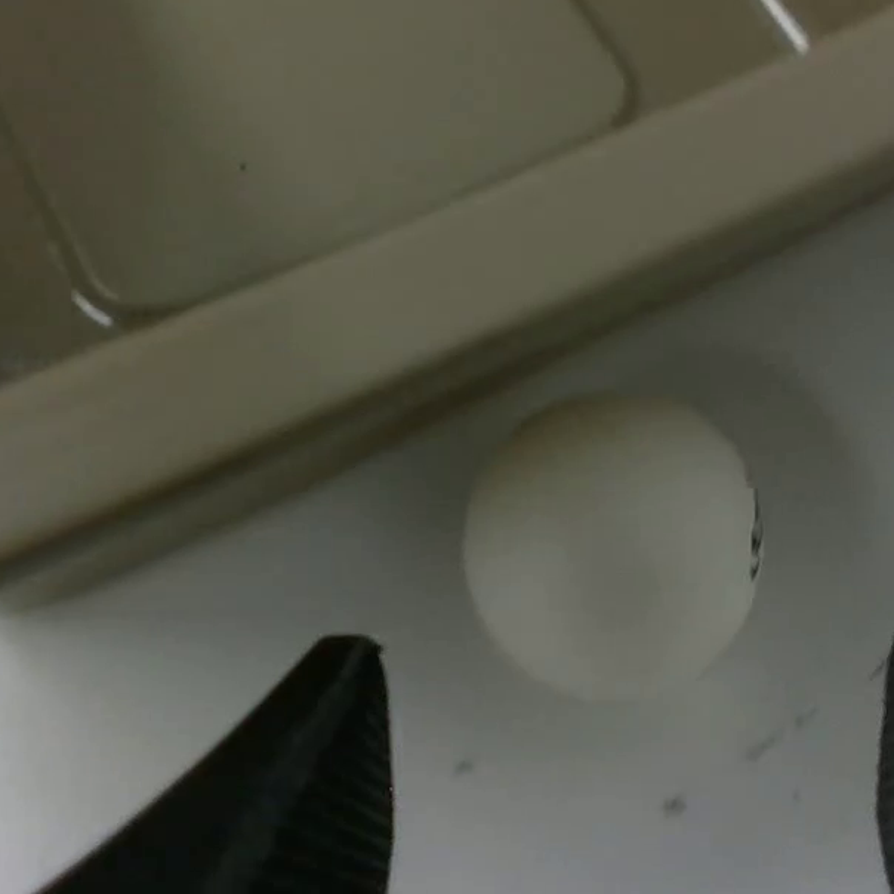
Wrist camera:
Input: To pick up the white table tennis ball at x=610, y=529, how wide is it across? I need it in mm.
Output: 39 mm
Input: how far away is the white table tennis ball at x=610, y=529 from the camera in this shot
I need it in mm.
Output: 171 mm
